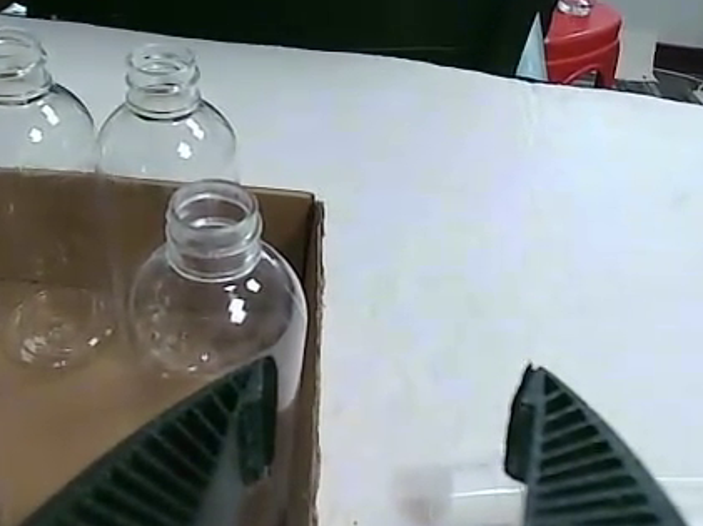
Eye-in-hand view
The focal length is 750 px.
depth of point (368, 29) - 60.9 cm
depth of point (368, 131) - 38.6 cm
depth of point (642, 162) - 39.4 cm
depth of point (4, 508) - 21.3 cm
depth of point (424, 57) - 64.0 cm
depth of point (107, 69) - 40.2 cm
